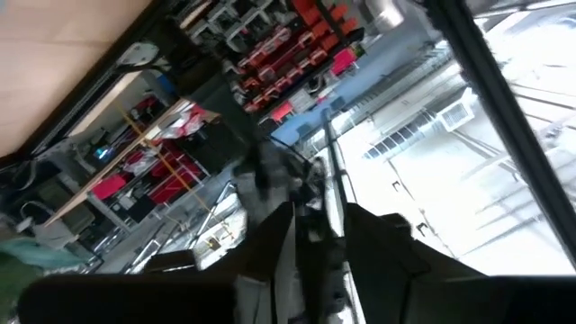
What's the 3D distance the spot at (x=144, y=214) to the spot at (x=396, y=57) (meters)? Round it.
The distance is about 4.9 meters.

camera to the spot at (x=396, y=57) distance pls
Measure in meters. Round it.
4.9 meters or so.

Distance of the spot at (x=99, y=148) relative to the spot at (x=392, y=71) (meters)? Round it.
Somewhere around 4.8 meters.

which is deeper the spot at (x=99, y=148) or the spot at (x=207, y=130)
That would be the spot at (x=207, y=130).

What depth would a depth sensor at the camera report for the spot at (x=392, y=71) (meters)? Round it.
The camera is 5.0 meters from the spot at (x=392, y=71).

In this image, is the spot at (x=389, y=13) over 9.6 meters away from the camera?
No

